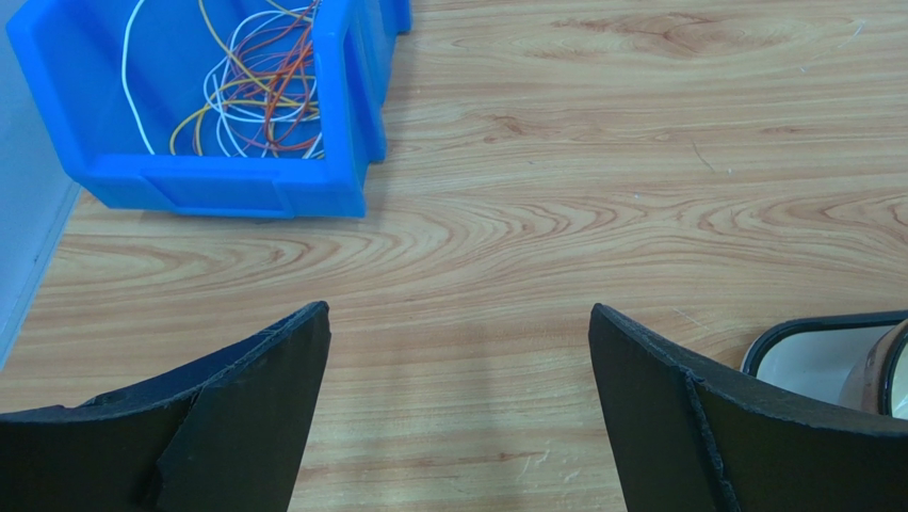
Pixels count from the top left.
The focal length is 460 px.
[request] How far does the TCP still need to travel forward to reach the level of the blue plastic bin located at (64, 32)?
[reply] About 5.6 inches.
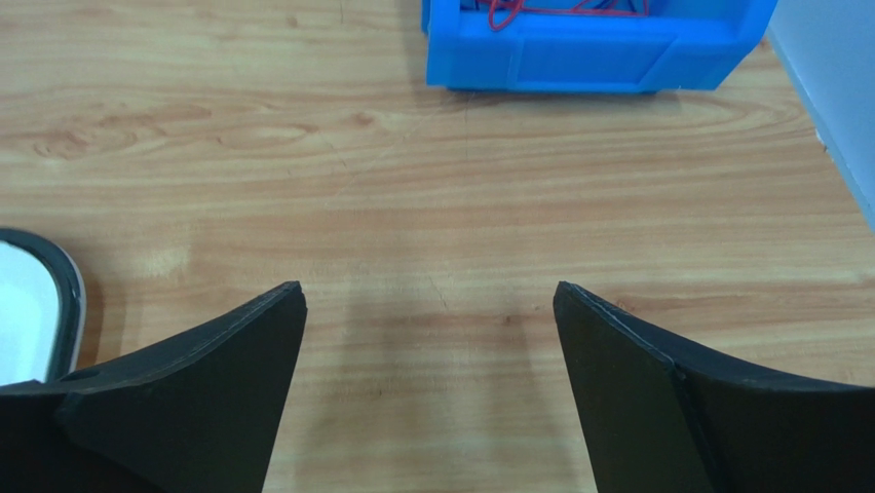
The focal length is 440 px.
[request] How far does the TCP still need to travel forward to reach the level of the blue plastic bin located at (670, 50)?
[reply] About 4.7 inches.
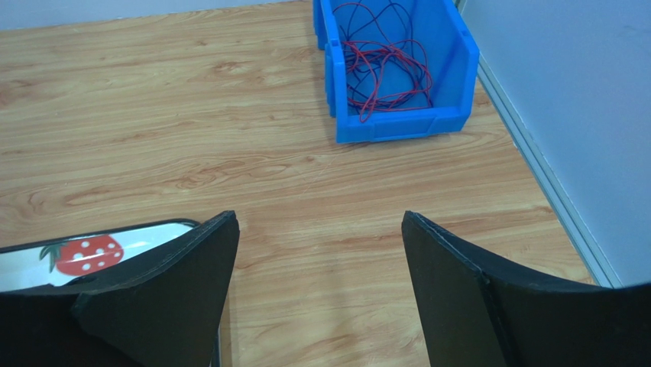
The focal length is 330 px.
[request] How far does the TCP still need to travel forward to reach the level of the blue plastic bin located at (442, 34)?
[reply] About 12.1 inches.
